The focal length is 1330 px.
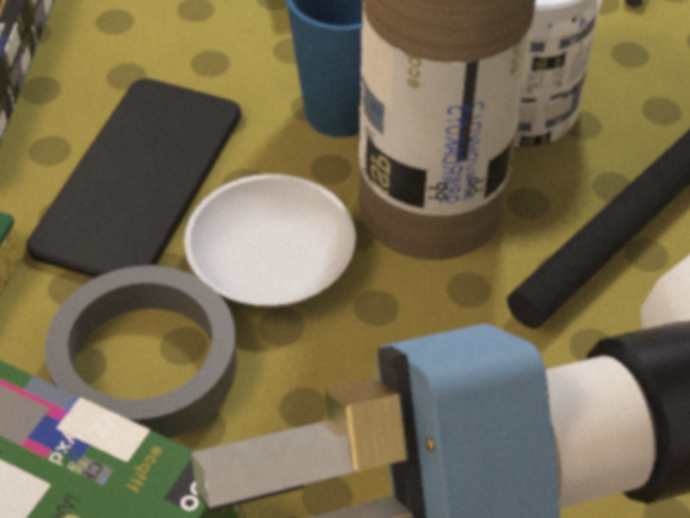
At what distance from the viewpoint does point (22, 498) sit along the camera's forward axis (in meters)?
0.607

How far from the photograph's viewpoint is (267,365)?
729 mm

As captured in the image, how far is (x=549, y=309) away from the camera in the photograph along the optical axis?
2.398 ft

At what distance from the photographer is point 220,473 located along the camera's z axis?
1.428 ft

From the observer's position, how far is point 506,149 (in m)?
0.731

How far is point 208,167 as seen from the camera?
0.811 meters
